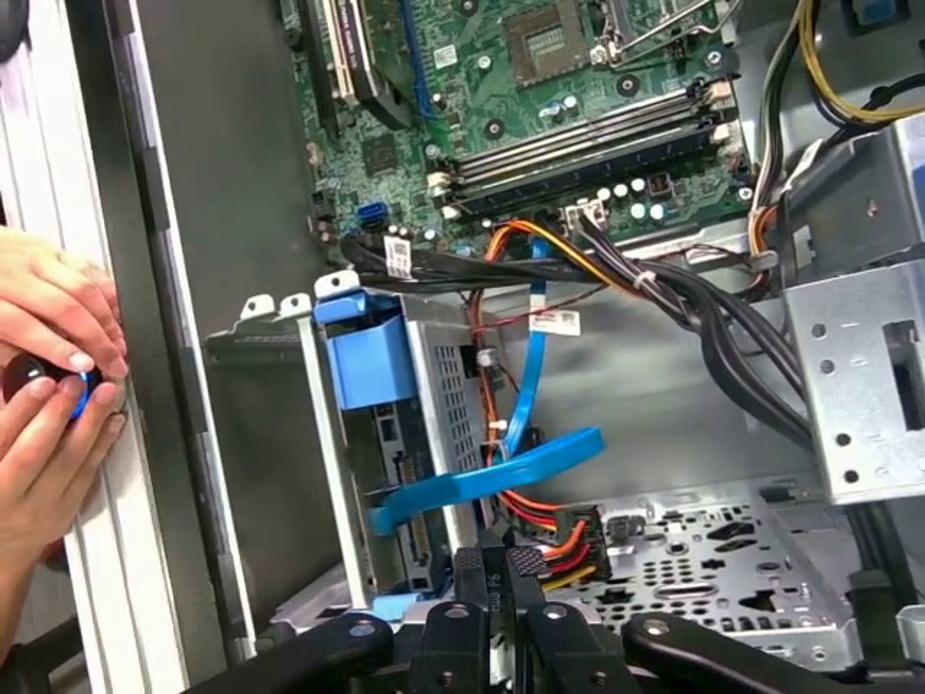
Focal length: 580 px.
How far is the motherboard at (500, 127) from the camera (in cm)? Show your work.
Physical span ~ 25.3 cm
Endpoints: (305, 127), (739, 127)
Span in the image = 739 - 305 = 434 px
Distance from the camera = focal length * physical span / span in the image = 580 * 25.3 / 434 = 33.8 cm
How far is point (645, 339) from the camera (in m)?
0.325
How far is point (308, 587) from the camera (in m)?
0.248
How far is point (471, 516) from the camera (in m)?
0.222
